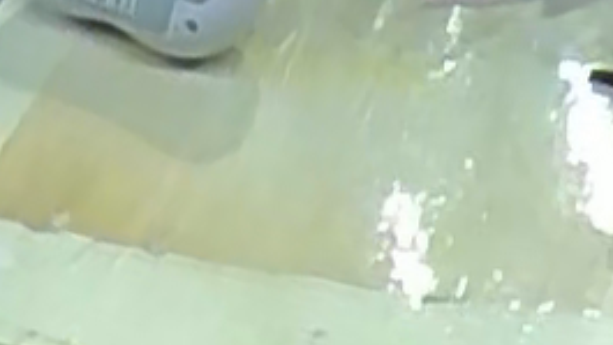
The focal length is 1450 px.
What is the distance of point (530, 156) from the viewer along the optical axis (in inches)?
19.76

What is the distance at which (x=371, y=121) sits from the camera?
1.712 feet

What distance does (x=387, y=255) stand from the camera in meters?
0.467

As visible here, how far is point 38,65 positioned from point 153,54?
4.7 cm

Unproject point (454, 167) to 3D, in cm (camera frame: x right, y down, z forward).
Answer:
(5.1, -0.2, 50.0)

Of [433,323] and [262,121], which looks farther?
[262,121]

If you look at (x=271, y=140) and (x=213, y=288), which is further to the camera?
(x=271, y=140)

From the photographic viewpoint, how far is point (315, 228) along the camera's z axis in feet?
1.575

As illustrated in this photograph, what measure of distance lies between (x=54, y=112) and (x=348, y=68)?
11.0cm

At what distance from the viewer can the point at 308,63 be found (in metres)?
0.554

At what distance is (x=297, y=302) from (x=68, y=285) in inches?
2.87

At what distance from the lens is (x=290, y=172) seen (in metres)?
0.505

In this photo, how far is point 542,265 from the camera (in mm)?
457

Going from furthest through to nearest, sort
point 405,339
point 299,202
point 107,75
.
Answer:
point 107,75 > point 299,202 > point 405,339

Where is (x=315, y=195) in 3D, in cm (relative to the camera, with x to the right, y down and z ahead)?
(0.3, 0.8, 49.5)

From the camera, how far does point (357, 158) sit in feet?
1.672

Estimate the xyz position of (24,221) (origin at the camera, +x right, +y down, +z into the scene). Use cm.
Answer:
(-9.4, 1.6, 48.2)

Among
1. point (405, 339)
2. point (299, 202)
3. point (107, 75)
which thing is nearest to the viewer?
point (405, 339)

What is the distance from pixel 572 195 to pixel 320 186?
0.278 feet

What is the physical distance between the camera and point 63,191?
19.35 inches

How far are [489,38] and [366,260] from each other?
0.455 feet

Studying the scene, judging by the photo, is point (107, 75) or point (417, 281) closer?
point (417, 281)

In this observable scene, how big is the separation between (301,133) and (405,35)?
0.230ft
